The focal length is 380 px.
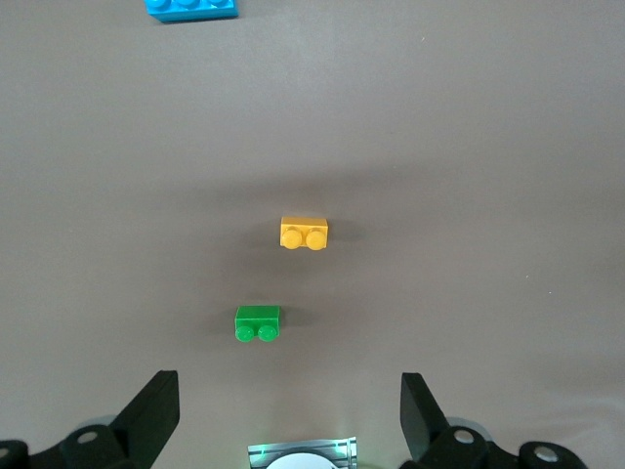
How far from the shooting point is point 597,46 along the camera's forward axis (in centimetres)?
48.3

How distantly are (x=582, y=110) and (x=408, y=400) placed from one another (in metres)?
0.542

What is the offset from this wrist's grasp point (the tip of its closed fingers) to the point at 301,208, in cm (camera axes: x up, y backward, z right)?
(10.5, -36.9, -1.0)

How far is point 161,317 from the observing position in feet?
1.894

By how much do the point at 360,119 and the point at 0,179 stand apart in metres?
0.482

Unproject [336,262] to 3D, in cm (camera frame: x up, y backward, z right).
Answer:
(-3.5, -56.3, 3.1)

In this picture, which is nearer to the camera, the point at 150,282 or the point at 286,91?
the point at 286,91

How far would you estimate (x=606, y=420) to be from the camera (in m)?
0.700

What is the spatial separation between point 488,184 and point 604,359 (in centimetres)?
40.2

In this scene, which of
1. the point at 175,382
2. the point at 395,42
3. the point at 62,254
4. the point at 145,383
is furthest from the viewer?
the point at 145,383

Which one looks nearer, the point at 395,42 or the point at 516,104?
the point at 395,42

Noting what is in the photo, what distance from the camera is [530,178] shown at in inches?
21.09

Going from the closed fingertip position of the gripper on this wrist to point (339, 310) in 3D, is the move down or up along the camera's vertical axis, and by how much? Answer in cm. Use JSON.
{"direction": "down", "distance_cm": 4.9}

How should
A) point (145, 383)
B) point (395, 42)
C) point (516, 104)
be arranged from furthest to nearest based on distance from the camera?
point (145, 383), point (516, 104), point (395, 42)

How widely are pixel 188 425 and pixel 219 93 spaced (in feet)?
1.787

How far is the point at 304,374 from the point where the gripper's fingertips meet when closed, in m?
0.491

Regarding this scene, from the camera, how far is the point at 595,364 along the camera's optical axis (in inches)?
25.80

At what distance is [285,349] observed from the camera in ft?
1.998

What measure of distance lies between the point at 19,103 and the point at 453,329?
27.13 inches

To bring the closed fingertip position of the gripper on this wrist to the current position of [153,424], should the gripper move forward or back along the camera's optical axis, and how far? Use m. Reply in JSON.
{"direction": "back", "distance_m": 0.036}

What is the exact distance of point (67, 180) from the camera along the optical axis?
502 mm

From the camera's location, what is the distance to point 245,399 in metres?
0.638

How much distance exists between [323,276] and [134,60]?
0.377m

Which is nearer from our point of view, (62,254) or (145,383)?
(62,254)

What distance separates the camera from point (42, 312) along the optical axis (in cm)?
56.3

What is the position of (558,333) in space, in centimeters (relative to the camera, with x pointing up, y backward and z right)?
(-15.9, -62.9, 40.7)

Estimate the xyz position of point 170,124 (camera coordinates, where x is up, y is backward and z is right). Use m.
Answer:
(0.147, -0.486, -0.187)
